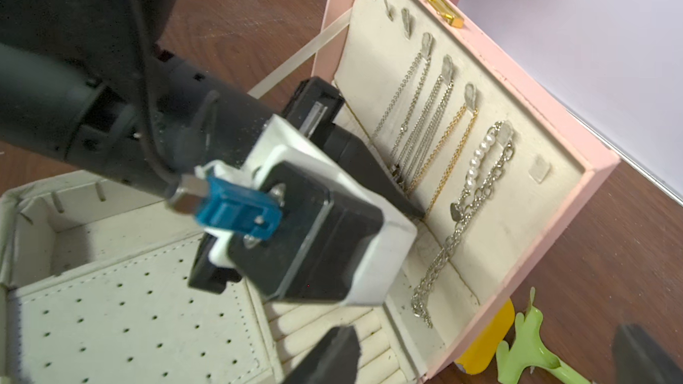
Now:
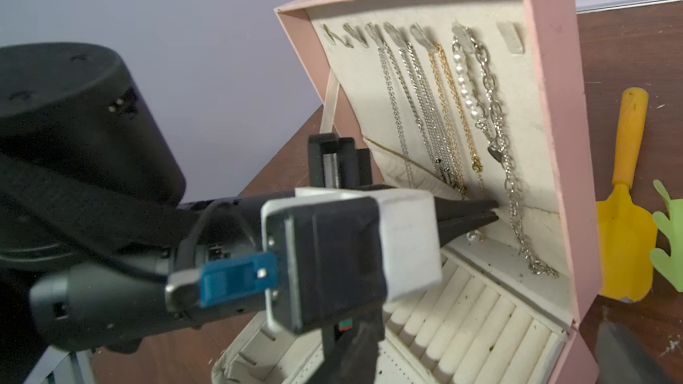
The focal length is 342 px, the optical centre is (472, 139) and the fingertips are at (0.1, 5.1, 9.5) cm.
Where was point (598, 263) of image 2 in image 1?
[470, 341]
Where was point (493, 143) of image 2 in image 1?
[461, 206]
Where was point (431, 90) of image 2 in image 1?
[439, 124]
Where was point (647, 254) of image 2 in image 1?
[496, 341]
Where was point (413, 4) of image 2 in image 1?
[482, 70]
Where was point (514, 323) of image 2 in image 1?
[372, 342]
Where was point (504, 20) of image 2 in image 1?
[546, 157]
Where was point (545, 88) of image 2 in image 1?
[545, 235]
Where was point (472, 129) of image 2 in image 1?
[450, 181]
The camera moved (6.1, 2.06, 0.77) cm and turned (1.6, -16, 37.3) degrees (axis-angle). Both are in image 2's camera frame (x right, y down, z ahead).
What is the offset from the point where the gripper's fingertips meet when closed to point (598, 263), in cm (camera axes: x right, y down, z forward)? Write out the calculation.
Same point in image 1: (470, 341)
Lens distortion: small, but non-square pixels can throw off triangulation
Estimated depth ~ 18.1 cm
Right of the camera ~ 6.6 cm
Down from the camera ~ 6.1 cm
Offset = (right, down, depth) - fingertips = (6.6, 6.1, 18.1) - (0.1, 5.1, 9.5) = (6.5, 1.0, 8.6) cm
Would the fingertips close on that exact spot? no
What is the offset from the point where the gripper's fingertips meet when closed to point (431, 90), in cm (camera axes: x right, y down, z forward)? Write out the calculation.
Same point in image 1: (439, 124)
Lens distortion: small
With the camera's turn undone = (439, 124) rotated by (-1.6, 16, -37.3) degrees = (529, 126)
Disparity in x = 529 - 431 = 98 px
Pixels from centre = 529 - 472 = 57 px
Depth = (focal length * move right - pixels from centre * move ahead) / disparity = (342 * 6.1 - 57 * 0.77) / 98 = (2086.2 - 43.89) / 98 = 2042.31 / 98 = 20.8 cm
Right of the camera ~ -2.5 cm
Down from the camera ~ -2.8 cm
Offset = (right, down, depth) - fingertips = (-2.5, -2.8, 20.8) - (0.1, 5.1, 9.5) = (-2.6, -7.9, 11.3) cm
Would the fingertips close on that exact spot? no
